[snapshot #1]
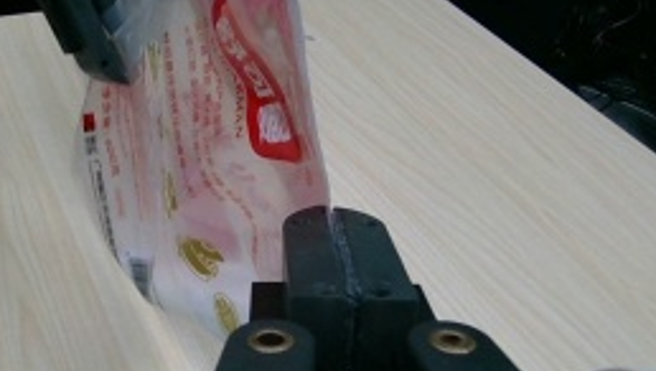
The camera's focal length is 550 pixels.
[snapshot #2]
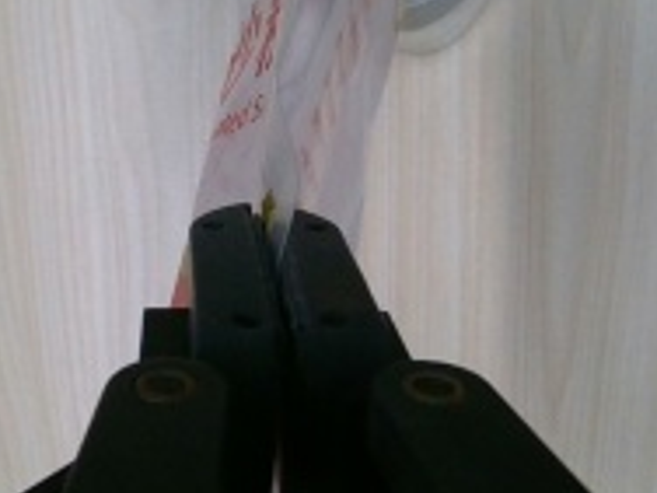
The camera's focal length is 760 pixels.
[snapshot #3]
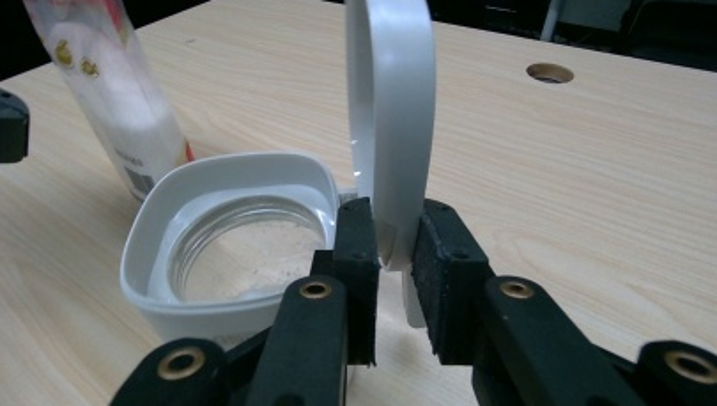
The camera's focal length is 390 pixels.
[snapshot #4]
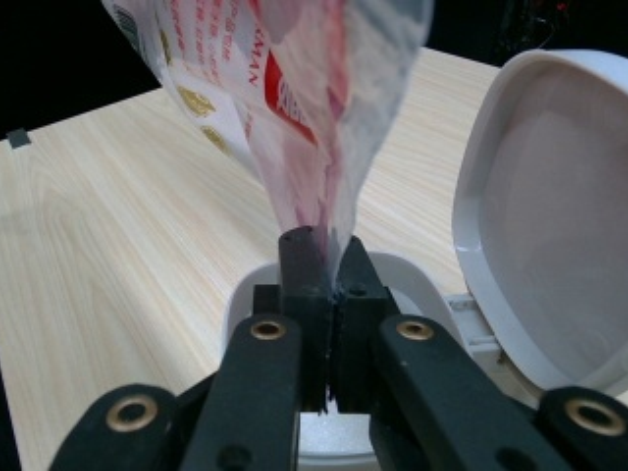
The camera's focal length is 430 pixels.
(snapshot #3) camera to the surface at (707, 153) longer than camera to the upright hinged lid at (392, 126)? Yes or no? yes
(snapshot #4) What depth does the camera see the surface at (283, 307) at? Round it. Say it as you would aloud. eight centimetres
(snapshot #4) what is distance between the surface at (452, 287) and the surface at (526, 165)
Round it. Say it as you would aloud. seventeen centimetres
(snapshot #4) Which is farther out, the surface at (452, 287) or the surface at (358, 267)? the surface at (452, 287)
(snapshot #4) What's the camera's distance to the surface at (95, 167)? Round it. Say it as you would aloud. forty-one centimetres
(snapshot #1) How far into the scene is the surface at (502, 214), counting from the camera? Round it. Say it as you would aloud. forty-two centimetres
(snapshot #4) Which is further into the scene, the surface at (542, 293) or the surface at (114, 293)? the surface at (114, 293)
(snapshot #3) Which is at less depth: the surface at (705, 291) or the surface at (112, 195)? the surface at (705, 291)
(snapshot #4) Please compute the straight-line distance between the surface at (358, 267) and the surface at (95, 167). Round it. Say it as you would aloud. forty centimetres
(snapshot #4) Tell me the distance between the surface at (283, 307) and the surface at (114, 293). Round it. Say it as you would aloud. twenty-five centimetres
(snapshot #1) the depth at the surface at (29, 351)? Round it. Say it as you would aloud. twenty-seven centimetres
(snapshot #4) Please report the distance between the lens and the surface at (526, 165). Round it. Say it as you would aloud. thirteen centimetres
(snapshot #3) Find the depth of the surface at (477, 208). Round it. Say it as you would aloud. twenty-eight centimetres
